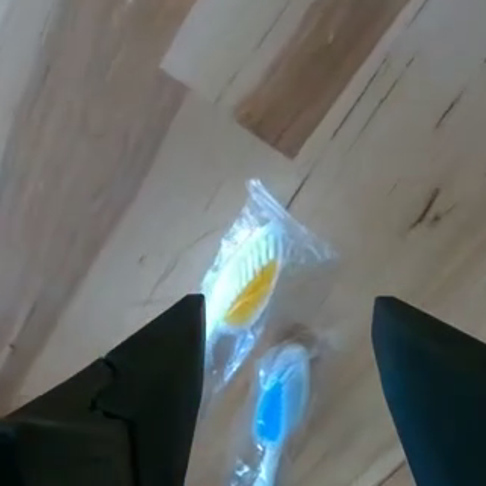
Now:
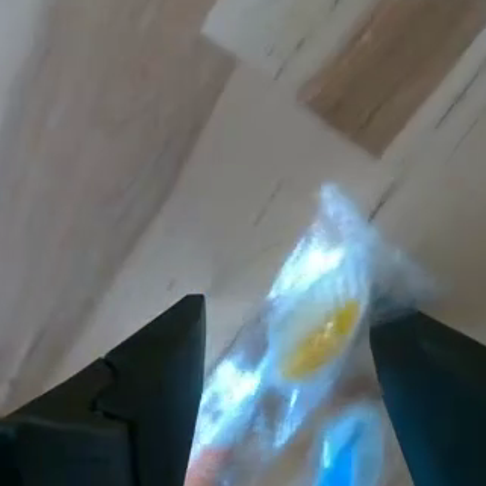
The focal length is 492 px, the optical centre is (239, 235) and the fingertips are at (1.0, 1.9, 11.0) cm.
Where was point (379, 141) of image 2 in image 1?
[292, 148]
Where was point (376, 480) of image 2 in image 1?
[302, 407]
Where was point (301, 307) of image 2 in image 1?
[238, 272]
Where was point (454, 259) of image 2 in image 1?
[348, 234]
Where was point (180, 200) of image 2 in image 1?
[147, 194]
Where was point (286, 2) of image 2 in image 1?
[222, 47]
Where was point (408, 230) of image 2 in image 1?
[314, 214]
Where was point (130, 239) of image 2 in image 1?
[109, 225]
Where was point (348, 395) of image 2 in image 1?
[277, 340]
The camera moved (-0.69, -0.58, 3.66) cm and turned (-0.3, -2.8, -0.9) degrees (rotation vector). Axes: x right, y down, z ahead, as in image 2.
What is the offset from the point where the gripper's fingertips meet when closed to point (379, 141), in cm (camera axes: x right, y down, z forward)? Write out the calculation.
Match in image 1: (292, 148)
Lens distortion: small
Without the rotation = (292, 148) rotated by (0.3, 2.8, 0.9) degrees = (318, 146)
Shift in x = 318 − 379 = -61 px
Pixels from centre = 318 − 239 = 79 px
Depth = (focal length × move right − pixels from centre × move ahead) / shift = (492 × (-0.69) − 79 × 3.66) / (-61) = (-339.48 − 289.14) / (-61) = -628.62 / (-61) = 10.3 cm
Right of the camera = (x − centre x) × depth / focal length = (379 − 239) × 10.3 / 492 = 2.9 cm
Down from the camera = (y − centre y) × depth / focal length = (141 − 235) × 10.3 / 492 = -2.0 cm
From the fingertips = (right, down, depth) − fingertips = (2.9, -2.0, 10.3) − (1.0, 1.9, 11.0) = (1.9, -3.9, -0.7) cm
Between the fingers? no
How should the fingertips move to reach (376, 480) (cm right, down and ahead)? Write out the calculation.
Match in image 1: (302, 407)
Lens distortion: small
Without the rotation = (302, 407) rotated by (0.3, 2.8, 0.9) degrees = (324, 407)
Shift in y = 407 − 480 = -73 px
Pixels from centre = 407 − 235 = 172 px
Depth = (focal length × move down − pixels from centre × move ahead) / shift = (492 × (-0.58) − 172 × 3.66) / (-73) = (-285.36 − 629.52) / (-73) = -914.88 / (-73) = 12.5 cm
Right of the camera = (x − centre x) × depth / focal length = (376 − 239) × 12.5 / 492 = 3.5 cm
Down from the camera = (y − centre y) × depth / focal length = (480 − 235) × 12.5 / 492 = 6.2 cm
From the fingertips = (right, down, depth) − fingertips = (3.5, 6.2, 12.5) − (1.0, 1.9, 11.0) = (2.5, 4.3, 1.5) cm
Between the fingers? no
